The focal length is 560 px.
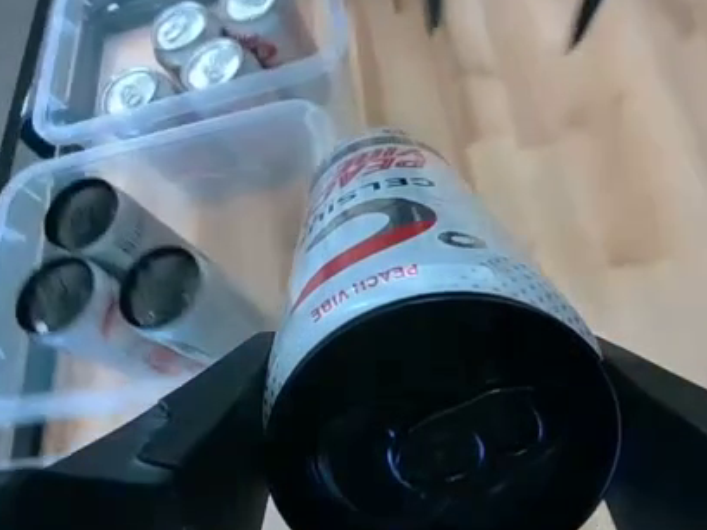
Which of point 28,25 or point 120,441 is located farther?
point 28,25

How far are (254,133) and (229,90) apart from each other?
0.150 ft

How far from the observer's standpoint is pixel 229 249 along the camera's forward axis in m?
0.53

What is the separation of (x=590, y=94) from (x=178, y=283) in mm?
394

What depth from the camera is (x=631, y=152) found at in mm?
464

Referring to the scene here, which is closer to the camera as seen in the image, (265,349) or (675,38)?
(265,349)

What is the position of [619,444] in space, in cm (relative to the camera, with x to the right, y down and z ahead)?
(4.1, 2.7, 8.3)

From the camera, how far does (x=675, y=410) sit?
72 millimetres

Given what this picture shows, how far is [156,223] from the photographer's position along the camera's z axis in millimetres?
420

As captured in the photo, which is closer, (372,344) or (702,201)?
(372,344)

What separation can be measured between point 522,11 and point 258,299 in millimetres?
392

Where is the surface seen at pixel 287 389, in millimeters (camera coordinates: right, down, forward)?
(-9, 18, 81)

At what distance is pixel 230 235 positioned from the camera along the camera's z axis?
0.54m

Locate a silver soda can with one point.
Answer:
[417,290]

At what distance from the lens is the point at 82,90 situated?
0.49 metres

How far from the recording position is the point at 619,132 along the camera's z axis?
47.4 centimetres

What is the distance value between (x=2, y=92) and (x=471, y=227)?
8.826 feet

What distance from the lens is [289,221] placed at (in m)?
0.53
